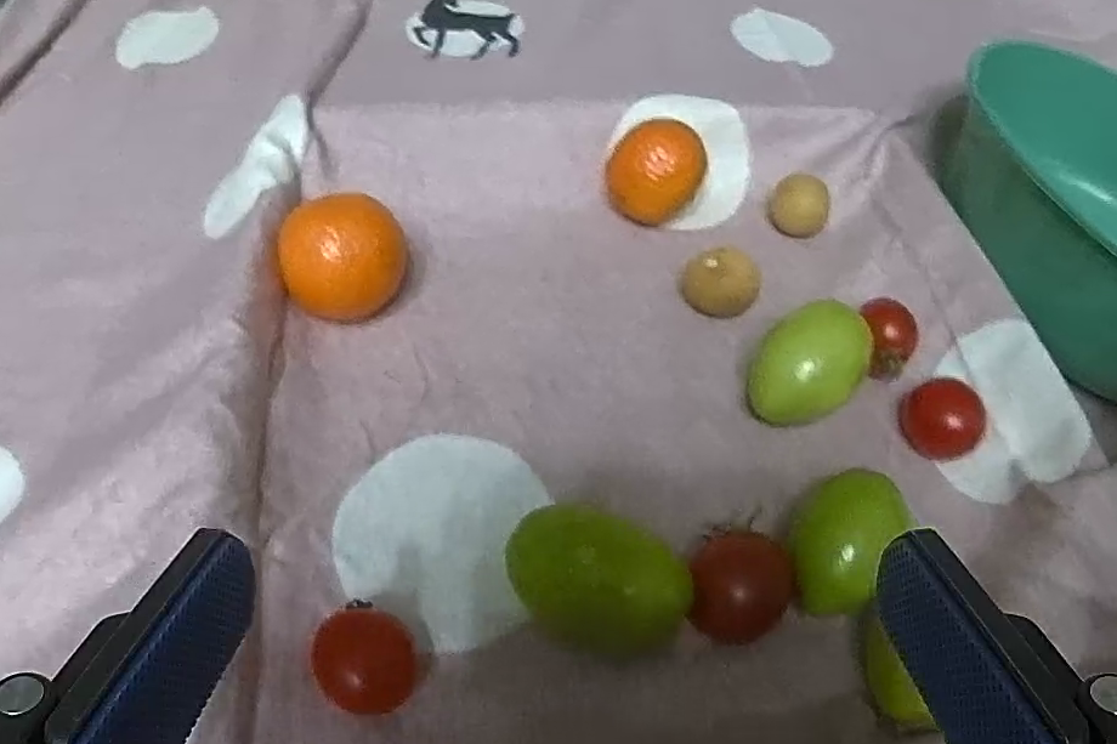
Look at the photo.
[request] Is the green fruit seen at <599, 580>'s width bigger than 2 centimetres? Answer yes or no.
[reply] yes
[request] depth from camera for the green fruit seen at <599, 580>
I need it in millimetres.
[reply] 174 millimetres
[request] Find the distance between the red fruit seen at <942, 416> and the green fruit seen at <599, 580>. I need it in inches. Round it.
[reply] 5 inches
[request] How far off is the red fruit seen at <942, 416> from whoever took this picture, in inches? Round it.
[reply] 9 inches
